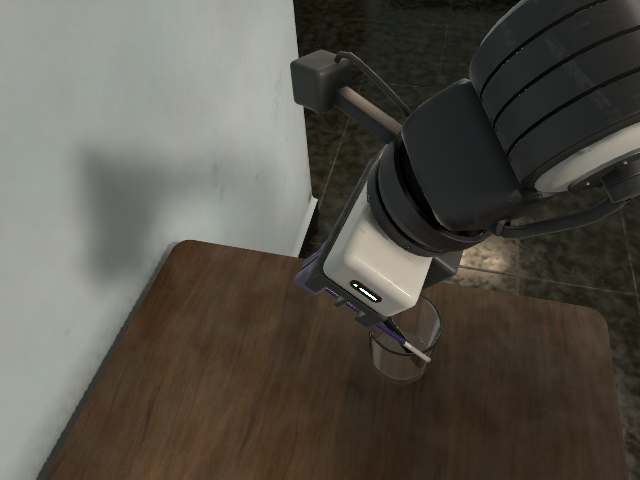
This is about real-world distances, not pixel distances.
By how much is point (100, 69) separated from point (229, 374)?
1.268 ft

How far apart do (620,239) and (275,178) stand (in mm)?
1204

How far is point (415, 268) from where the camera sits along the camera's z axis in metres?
0.246

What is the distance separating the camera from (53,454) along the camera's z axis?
0.560 m

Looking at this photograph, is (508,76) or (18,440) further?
(18,440)

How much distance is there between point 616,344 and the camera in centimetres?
137.1

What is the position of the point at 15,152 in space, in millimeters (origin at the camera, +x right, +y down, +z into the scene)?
(-284, -82, 443)

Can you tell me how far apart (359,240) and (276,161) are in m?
1.001

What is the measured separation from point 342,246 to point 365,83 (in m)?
2.171

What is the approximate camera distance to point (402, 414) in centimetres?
54.3

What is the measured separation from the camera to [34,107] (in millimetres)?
456

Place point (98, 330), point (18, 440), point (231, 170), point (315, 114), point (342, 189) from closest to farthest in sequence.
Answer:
point (18, 440) → point (98, 330) → point (231, 170) → point (342, 189) → point (315, 114)

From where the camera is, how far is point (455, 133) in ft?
0.669

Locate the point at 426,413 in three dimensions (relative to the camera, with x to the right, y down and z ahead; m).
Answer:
(0.122, 0.198, 0.542)

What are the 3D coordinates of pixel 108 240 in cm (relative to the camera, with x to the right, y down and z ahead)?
(-26.6, 0.1, 59.8)

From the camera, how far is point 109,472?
0.521 metres

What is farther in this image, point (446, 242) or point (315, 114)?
point (315, 114)

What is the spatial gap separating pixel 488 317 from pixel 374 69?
196.3 centimetres

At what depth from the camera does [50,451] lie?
55.4cm

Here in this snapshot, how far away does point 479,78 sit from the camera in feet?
0.606

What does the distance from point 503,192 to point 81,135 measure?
482 millimetres

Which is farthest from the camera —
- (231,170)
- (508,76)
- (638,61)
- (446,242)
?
(231,170)

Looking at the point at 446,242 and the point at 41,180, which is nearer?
the point at 446,242
